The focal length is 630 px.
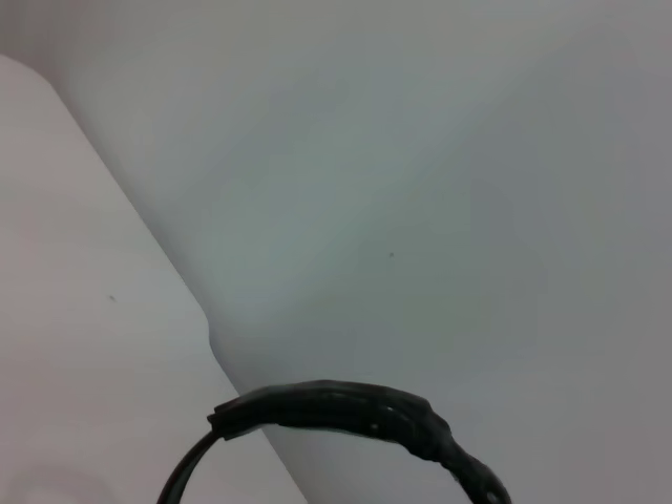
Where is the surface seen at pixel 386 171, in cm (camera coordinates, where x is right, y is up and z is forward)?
(3.5, 6.5, 50.2)

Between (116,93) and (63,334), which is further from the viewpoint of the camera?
(116,93)

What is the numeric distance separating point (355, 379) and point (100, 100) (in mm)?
423

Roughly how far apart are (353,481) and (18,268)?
0.917ft

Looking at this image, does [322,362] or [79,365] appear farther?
[322,362]

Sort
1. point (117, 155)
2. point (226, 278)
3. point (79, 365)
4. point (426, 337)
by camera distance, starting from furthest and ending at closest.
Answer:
point (117, 155), point (226, 278), point (426, 337), point (79, 365)

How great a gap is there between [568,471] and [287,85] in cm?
37.9

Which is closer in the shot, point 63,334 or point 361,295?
point 63,334

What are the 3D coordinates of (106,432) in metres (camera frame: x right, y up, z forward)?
(-0.133, -0.101, 0.362)

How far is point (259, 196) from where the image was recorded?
22.10 inches

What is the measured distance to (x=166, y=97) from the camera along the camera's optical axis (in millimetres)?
636

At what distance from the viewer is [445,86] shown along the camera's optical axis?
0.488m

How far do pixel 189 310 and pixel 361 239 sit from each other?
0.528ft

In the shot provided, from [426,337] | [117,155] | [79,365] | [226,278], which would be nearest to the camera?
[79,365]

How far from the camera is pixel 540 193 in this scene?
0.442 meters

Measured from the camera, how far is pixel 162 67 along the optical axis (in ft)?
2.117

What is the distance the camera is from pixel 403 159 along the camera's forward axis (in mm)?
497

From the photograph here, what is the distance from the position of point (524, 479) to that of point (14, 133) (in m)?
0.509

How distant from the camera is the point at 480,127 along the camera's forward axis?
18.49 inches

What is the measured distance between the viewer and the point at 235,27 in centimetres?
60.3

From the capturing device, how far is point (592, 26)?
1.444ft

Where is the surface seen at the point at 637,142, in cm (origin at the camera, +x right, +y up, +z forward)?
(19.1, 7.2, 41.6)

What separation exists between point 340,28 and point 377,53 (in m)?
0.045
